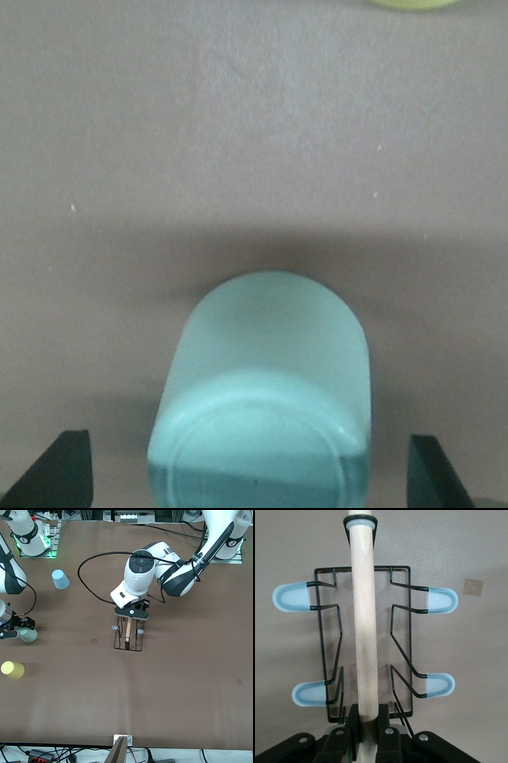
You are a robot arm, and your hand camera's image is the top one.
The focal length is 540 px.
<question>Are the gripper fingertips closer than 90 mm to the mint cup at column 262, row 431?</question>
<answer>yep</answer>
